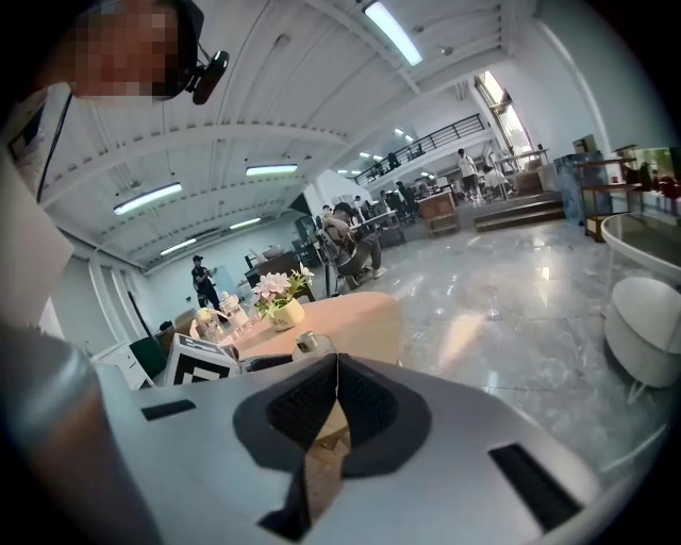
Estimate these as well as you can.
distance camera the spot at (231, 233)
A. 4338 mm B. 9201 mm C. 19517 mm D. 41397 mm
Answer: A.
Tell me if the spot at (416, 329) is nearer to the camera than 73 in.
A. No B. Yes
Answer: B.
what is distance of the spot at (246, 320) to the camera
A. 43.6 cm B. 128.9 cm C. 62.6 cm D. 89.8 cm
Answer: C.
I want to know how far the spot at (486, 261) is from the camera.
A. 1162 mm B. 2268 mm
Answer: A.
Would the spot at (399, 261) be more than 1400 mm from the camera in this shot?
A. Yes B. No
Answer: A.
